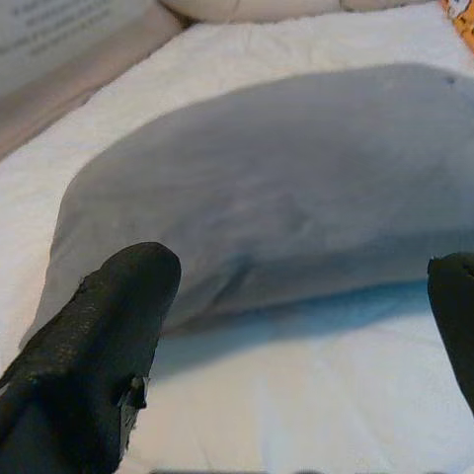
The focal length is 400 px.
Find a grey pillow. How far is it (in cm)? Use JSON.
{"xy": [308, 187], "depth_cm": 25.4}
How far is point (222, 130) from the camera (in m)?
0.263
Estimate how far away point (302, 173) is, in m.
0.255
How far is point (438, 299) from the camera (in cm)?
9.5
